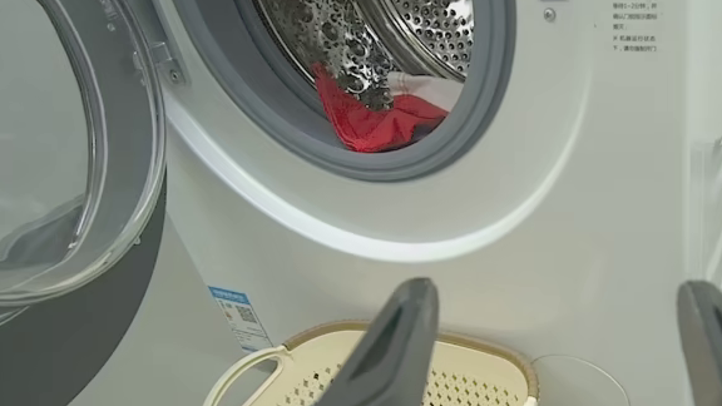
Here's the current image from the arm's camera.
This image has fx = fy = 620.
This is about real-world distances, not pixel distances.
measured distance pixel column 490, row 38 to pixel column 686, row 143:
15.8cm
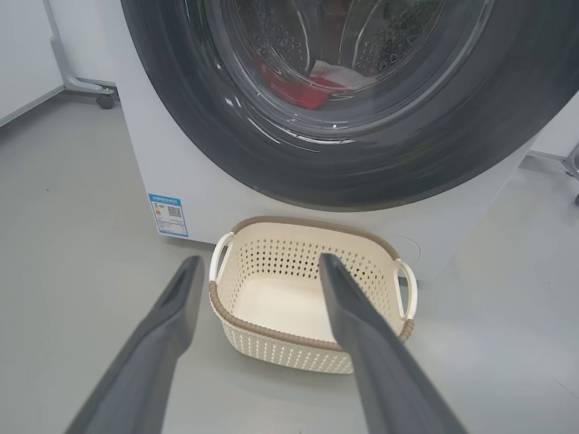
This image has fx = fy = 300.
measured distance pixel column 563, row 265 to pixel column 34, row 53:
168.9cm
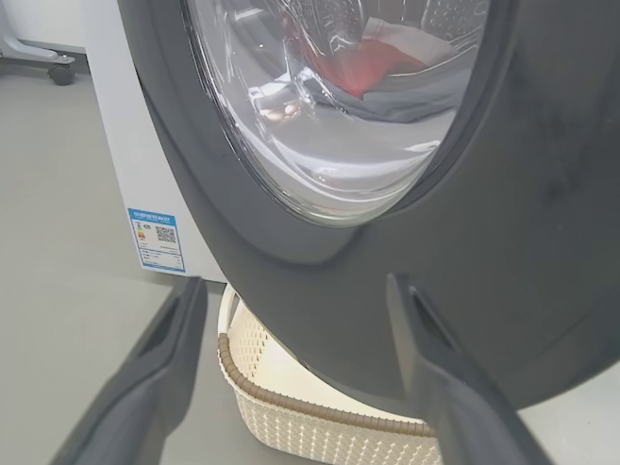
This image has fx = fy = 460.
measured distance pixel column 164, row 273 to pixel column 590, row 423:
59.0cm
